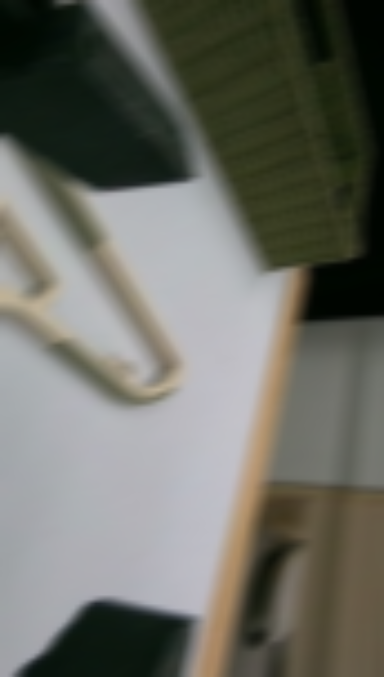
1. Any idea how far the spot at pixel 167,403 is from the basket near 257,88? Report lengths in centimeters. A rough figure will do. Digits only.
31
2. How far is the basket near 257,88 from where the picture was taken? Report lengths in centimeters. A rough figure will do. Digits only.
42
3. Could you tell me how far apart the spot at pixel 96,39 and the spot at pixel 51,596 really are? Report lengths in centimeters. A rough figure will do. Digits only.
29
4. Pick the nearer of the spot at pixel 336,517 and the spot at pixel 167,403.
spot at pixel 167,403
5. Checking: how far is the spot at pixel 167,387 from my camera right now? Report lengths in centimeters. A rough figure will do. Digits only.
37
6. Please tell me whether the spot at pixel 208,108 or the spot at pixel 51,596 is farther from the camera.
spot at pixel 208,108
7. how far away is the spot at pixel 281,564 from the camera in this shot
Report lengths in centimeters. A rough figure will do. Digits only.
178
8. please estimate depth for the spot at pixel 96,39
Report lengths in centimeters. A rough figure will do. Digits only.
6
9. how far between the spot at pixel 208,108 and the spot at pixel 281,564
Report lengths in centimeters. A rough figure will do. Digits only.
181
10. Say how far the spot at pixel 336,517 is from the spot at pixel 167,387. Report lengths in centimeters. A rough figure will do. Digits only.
130
